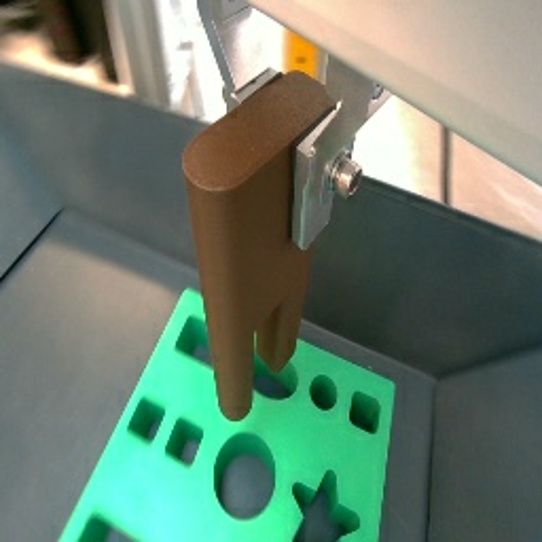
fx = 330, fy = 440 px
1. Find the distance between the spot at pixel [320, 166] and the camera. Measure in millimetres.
Depth: 117 millimetres.
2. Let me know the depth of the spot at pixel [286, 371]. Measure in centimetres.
It's 34.4 centimetres away.
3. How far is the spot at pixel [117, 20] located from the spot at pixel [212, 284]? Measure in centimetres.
37.4 centimetres
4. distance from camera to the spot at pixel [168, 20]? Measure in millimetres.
Looks like 381 millimetres.
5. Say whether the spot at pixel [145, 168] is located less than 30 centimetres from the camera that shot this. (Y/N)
N
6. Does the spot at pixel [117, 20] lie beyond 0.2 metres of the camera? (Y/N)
Y
